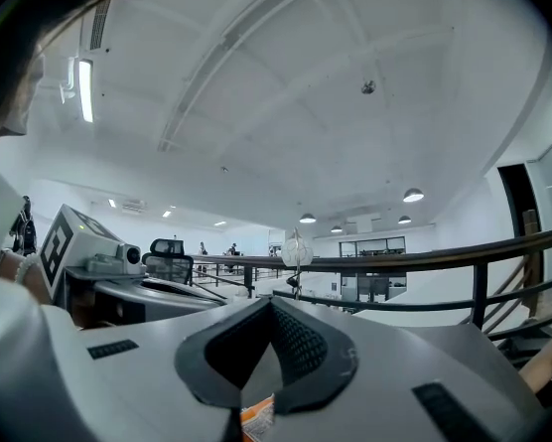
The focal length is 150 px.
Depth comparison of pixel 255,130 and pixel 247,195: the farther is pixel 247,195.
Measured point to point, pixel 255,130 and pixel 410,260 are 3.1 m apart.
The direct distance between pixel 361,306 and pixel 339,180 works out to 3.9 m.
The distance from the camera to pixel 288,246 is 0.6 m.
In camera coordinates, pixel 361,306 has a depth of 0.6 m.
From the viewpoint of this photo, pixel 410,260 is 0.5 m away.
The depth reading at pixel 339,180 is 3.9 m.
